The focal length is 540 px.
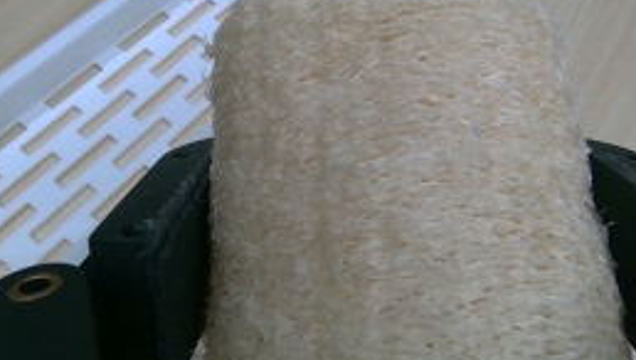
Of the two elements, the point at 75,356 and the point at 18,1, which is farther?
the point at 18,1

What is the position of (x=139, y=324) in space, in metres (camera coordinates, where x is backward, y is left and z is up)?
(-0.070, 0.022, -0.018)

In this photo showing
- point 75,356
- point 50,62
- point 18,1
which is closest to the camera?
point 75,356

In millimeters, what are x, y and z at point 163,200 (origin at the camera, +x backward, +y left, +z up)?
(-76, 21, -3)

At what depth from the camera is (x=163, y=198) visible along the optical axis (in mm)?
76

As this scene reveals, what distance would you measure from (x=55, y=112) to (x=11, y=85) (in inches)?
0.63

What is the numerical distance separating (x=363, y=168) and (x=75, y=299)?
0.123 feet

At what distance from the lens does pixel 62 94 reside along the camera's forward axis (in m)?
0.19

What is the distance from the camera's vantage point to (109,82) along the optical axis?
0.19 m

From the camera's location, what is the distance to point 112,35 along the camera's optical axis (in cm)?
19.6

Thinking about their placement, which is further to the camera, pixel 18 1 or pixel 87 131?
pixel 18 1

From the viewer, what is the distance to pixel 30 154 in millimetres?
182

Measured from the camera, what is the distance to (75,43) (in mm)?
186

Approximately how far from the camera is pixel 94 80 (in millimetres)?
193

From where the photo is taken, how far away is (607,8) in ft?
0.67

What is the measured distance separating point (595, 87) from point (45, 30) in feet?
0.68

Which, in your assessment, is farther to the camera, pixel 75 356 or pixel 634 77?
pixel 634 77

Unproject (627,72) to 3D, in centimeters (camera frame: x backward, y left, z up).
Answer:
(-19.1, -11.7, 4.0)

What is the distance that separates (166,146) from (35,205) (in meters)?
0.04

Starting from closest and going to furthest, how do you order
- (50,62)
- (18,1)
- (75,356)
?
(75,356) < (50,62) < (18,1)

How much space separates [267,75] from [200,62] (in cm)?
13.9

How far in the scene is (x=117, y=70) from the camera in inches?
7.66
